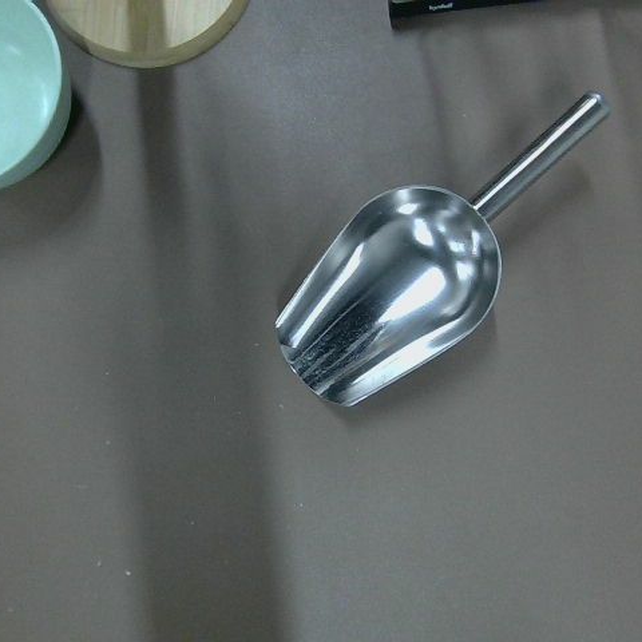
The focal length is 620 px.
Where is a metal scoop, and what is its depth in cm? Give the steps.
Location: (404, 281)
Opposite edges: (304, 382), (594, 92)
Span in pixels = √((594 - 304)² + (382 - 92)²) = 410 px
Physical span ≈ 23.8 cm
Distance = focal length · physical span / span in pixels = 620 · 23.8 / 410 = 36.0 cm
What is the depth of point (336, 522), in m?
0.388
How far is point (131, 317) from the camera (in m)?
0.405
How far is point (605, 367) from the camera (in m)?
0.389
